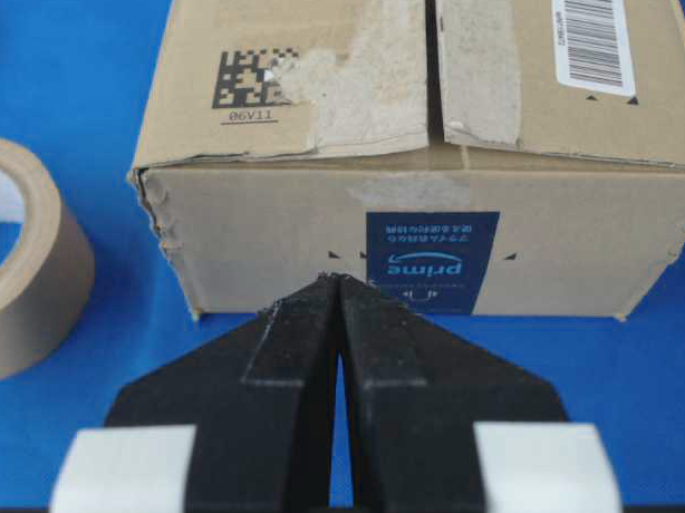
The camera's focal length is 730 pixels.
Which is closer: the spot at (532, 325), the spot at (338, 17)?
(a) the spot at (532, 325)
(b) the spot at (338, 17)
b
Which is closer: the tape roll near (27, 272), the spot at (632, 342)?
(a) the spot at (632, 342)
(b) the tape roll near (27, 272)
b
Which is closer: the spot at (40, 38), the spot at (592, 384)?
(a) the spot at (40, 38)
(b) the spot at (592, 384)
b
